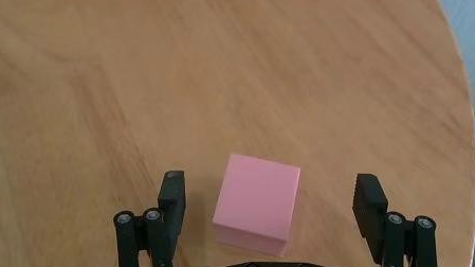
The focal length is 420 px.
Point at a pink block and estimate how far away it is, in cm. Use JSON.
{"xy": [258, 202], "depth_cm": 16.5}
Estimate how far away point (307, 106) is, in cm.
22.6
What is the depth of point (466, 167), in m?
0.204
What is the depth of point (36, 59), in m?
0.246
